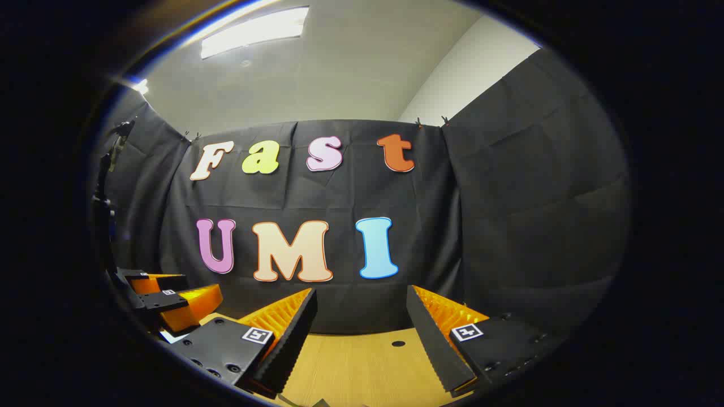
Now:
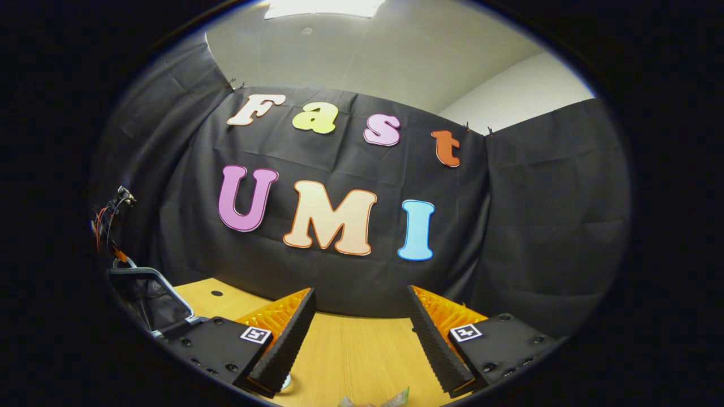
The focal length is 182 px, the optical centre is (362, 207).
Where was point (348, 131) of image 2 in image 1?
[291, 164]
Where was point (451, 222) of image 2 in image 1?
[413, 231]
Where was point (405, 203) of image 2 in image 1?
[358, 224]
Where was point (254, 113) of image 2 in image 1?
[210, 165]
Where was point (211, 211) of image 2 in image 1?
[196, 260]
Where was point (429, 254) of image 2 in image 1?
[394, 269]
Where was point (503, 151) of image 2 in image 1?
[462, 138]
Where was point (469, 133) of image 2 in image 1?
[422, 129]
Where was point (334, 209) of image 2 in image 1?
[289, 244]
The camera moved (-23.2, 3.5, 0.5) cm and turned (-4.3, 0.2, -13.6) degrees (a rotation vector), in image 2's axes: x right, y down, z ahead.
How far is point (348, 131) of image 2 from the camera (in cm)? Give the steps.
Match in image 1: (291, 164)
Lens distortion: too large to triangulate
Depth ≈ 86.1 cm
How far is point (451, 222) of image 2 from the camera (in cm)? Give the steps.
Match in image 1: (413, 231)
Lens distortion: too large to triangulate
Depth ≈ 84.2 cm
